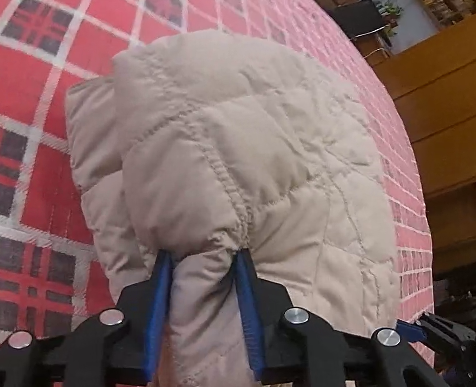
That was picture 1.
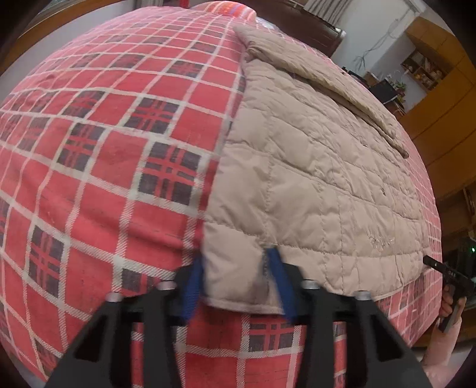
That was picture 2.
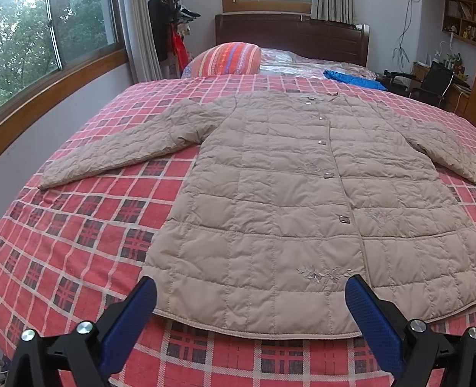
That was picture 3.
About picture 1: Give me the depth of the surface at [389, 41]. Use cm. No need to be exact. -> 232
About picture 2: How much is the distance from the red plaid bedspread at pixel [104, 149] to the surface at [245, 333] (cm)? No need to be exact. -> 18
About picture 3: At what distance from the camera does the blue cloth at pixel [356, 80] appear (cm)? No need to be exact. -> 158
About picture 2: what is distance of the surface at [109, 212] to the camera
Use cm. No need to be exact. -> 10
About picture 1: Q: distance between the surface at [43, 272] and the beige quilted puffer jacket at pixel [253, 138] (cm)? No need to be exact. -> 12
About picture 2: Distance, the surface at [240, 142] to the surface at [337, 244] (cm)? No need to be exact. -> 12
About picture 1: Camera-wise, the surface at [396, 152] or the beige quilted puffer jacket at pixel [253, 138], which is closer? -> beige quilted puffer jacket at pixel [253, 138]
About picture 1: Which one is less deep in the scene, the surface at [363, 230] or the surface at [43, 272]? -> surface at [43, 272]
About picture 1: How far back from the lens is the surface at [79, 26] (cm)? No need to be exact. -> 16
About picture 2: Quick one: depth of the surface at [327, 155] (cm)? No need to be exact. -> 18
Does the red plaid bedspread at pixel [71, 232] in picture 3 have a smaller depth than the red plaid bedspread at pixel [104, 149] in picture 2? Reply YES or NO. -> NO
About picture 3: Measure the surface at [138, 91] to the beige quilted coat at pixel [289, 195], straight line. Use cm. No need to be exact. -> 78
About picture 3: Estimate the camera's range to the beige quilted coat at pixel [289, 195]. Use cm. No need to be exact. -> 32
